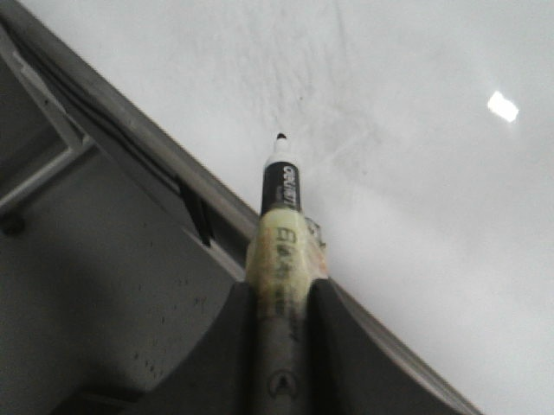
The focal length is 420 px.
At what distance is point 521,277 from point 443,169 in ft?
0.22

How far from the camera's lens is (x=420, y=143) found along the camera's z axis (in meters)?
0.22

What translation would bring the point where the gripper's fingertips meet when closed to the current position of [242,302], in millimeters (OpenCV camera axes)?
(-9, -8, -19)

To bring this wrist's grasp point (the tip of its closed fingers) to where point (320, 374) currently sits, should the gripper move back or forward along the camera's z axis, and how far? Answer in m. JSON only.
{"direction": "back", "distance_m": 0.031}

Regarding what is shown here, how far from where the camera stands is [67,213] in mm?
1230

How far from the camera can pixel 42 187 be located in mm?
1266

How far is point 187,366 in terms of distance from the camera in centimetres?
7.4

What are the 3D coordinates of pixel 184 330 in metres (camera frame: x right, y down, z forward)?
(-0.242, 0.334, 1.076)

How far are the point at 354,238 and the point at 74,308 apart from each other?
41.61 inches

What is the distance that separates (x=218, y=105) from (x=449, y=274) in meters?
0.18

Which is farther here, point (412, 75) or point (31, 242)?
point (31, 242)

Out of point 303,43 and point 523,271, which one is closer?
point 523,271

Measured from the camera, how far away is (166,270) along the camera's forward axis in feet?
3.78

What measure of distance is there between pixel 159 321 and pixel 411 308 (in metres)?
0.96

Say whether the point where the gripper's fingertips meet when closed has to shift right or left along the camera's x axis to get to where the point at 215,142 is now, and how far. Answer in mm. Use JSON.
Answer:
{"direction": "left", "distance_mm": 46}

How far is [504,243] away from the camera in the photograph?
21.4cm

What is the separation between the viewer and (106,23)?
316 mm

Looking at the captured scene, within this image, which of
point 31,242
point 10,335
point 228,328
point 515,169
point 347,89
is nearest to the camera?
point 228,328

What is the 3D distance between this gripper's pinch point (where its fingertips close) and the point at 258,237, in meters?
0.03

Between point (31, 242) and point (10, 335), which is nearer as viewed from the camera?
point (10, 335)

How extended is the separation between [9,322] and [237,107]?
3.626 ft

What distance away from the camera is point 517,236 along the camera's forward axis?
0.690 feet

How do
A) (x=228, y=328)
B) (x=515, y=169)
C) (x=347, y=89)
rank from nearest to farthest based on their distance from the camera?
1. (x=228, y=328)
2. (x=515, y=169)
3. (x=347, y=89)

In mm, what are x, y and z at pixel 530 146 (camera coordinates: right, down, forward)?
(116, -24, 198)

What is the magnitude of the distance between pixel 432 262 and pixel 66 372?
1.06 metres

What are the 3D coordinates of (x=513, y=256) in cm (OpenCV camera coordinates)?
(11.6, 2.9, 21.3)

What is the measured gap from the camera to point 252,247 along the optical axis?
13.1cm
